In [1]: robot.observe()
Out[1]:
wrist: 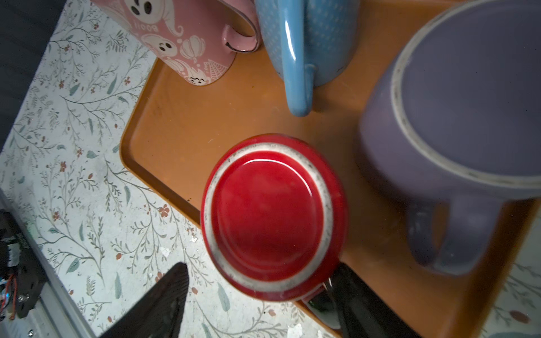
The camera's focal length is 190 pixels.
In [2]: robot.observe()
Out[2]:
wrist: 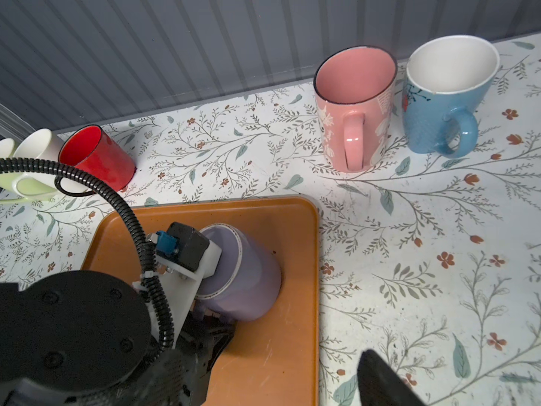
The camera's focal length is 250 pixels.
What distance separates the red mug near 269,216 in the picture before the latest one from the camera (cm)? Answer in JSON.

{"answer_cm": 9.7}

